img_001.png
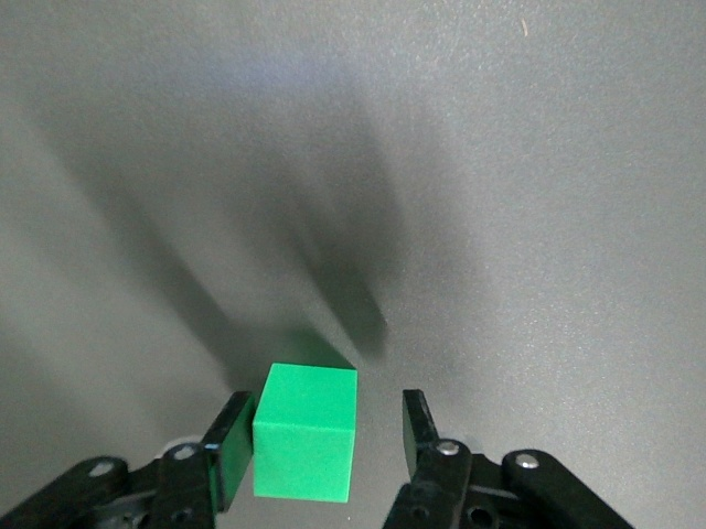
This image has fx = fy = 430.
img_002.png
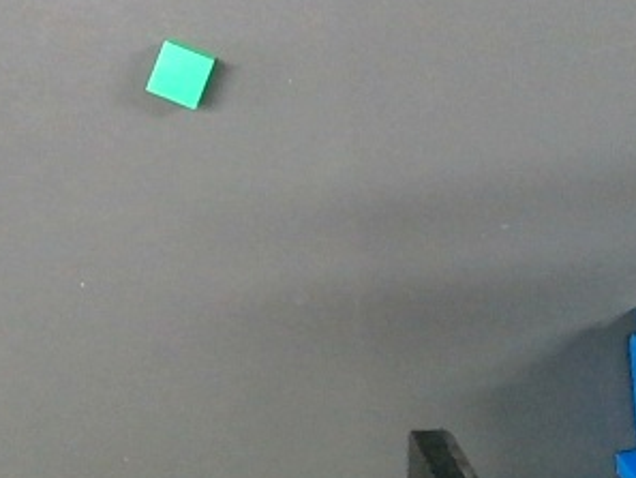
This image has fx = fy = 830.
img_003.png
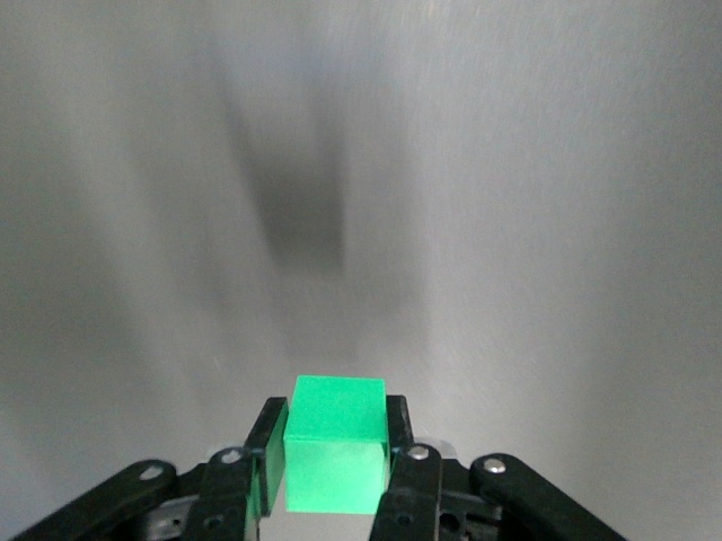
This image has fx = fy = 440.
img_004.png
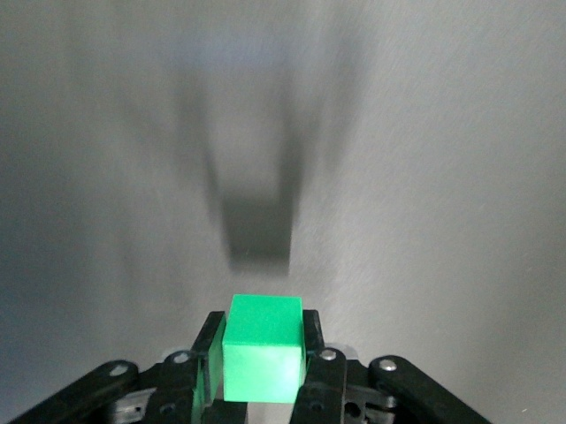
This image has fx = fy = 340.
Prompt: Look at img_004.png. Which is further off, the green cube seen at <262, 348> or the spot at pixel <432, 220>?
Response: spot at pixel <432, 220>

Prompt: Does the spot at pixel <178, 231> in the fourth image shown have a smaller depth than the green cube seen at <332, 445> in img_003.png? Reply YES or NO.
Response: NO

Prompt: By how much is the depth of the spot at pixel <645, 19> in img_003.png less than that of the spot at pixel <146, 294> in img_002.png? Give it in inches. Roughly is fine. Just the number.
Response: 17

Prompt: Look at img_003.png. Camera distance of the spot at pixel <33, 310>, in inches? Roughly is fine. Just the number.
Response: 10

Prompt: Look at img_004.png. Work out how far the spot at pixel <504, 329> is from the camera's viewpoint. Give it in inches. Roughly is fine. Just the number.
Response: 9

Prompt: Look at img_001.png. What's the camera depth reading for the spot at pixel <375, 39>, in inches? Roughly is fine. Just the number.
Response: 5

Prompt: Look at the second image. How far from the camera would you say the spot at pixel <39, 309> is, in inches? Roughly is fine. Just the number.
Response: 24

